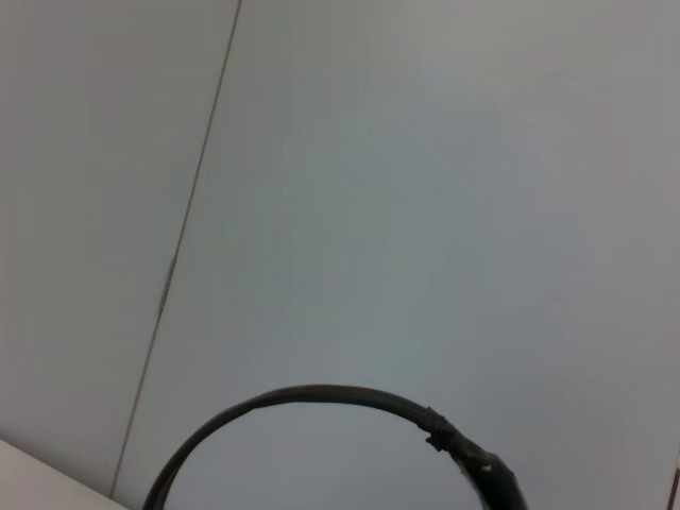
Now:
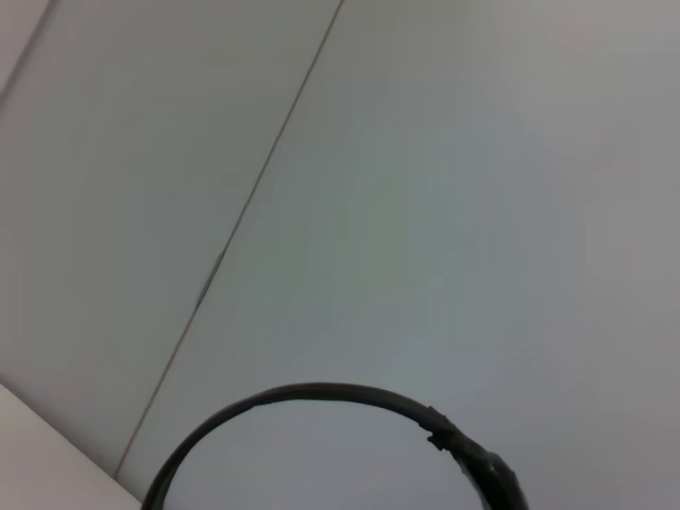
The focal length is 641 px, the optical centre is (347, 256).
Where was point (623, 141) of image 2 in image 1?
[537, 80]
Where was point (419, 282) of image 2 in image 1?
[369, 251]
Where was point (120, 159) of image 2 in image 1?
[55, 183]
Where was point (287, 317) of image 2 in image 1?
[249, 308]
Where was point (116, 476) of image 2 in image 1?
[112, 496]
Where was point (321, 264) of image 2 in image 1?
[272, 251]
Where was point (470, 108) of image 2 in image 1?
[388, 73]
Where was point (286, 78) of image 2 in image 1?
[204, 72]
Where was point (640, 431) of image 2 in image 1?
[597, 353]
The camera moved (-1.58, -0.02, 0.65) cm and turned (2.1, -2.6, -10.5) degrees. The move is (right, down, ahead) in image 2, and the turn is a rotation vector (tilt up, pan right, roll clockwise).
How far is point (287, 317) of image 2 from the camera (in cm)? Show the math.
Same point in image 1: (249, 308)
Lens distortion: small
Without the rotation = (249, 308) rotated by (-2.1, 2.6, 10.5) degrees = (268, 315)
Parallax in x = 268 − 287 = -19 px
Pixels from centre = 268 − 347 = -79 px
Depth = (focal length × move right − pixels from centre × move ahead) ÷ parallax = (641 × (-1.58) − (-79) × 0.65) ÷ (-19) = (-1012.78 − (-51.35)) ÷ (-19) = -961.43 ÷ (-19) = 50.6 cm
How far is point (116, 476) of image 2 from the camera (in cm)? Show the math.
Same point in image 1: (112, 496)
Lens distortion: small
Without the rotation = (112, 496) rotated by (-2.1, 2.6, 10.5) degrees = (100, 474)
Parallax in x = 100 − 116 = -16 px
Pixels from centre = 100 − 347 = -247 px
Depth = (focal length × move right − pixels from centre × move ahead) ÷ parallax = (641 × (-1.58) − (-247) × 0.65) ÷ (-16) = (-1012.78 − (-160.55)) ÷ (-16) = -852.23 ÷ (-16) = 53.3 cm
